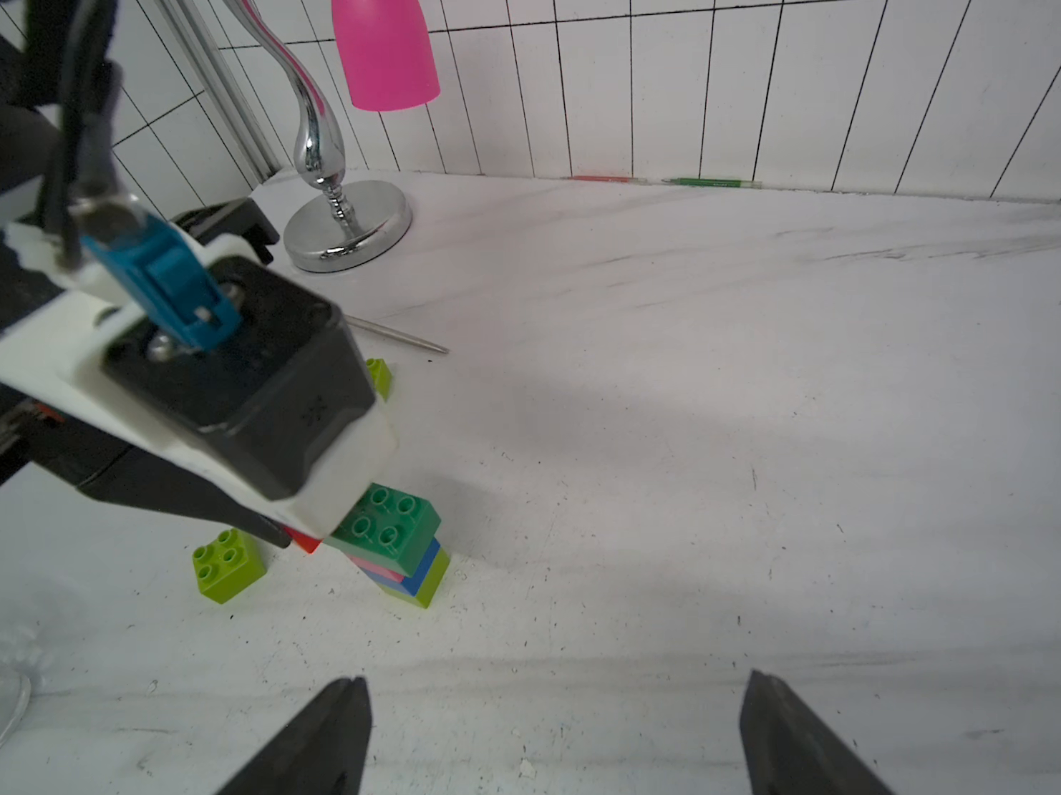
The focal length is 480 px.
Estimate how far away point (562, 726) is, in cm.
24.0
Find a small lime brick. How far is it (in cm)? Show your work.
Pixel: (225, 562)
Opposite edges: (211, 542), (241, 590)
Apparent span = √((241 - 211)² + (590 - 542)²) = 57 px
Real span ≈ 3.6 cm
Distance from the camera = focal length · real span / apparent span = 480 · 3.6 / 57 = 30.3 cm
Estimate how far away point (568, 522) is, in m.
0.306
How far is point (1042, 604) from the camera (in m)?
0.240
